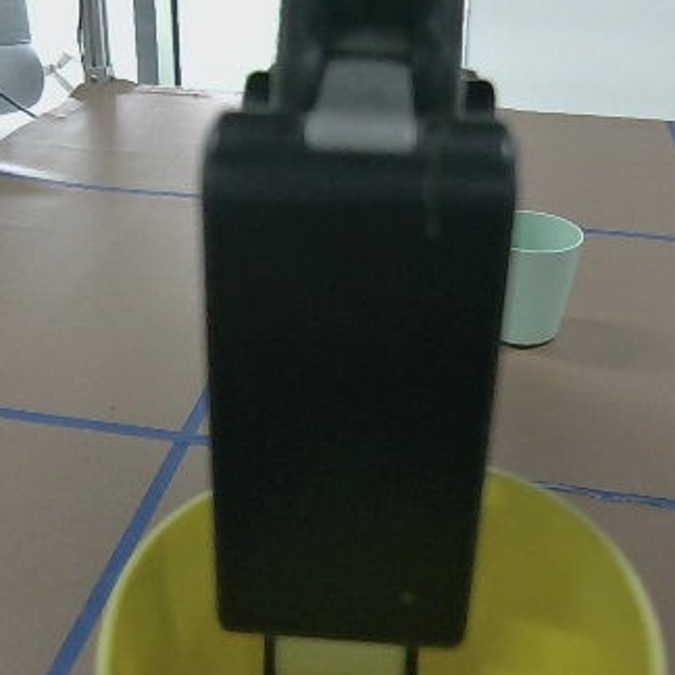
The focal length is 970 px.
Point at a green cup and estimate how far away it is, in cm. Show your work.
Location: (546, 240)
Endpoints: (533, 343), (549, 215)
Apparent size = sqrt((549 - 533)^2 + (343 - 215)^2) = 129 px
Physical size ≈ 10.0 cm
Distance from the camera = focal length * physical size / apparent size = 970 * 10.0 / 129 = 75.2 cm
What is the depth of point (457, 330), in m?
0.107
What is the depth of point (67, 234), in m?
0.904
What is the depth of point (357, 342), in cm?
10.9
